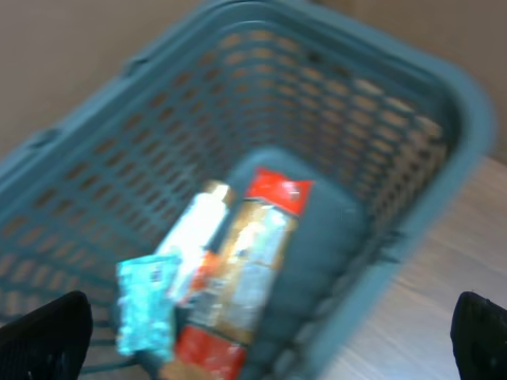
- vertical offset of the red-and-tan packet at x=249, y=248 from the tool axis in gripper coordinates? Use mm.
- 210 millimeters down.
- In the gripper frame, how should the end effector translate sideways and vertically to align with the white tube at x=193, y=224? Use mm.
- 103 millimeters left, 184 millimeters down.
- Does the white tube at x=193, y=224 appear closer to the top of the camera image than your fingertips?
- Yes.
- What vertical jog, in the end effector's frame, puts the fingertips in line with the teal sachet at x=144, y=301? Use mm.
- 241 millimeters down.
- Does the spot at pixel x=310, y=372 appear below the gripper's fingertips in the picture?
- Yes.
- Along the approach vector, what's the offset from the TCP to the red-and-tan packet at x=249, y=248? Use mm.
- 324 millimeters.
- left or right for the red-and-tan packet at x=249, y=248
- Left.
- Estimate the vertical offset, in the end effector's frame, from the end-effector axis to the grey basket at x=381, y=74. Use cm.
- 3.0 centimeters up.
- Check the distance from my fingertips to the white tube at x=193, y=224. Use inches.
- 15.9 inches.
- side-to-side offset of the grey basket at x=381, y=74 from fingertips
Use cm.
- 10.6 centimeters right.
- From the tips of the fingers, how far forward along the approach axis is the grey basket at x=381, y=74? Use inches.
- 10.2 inches.
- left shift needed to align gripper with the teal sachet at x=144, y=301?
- Yes.
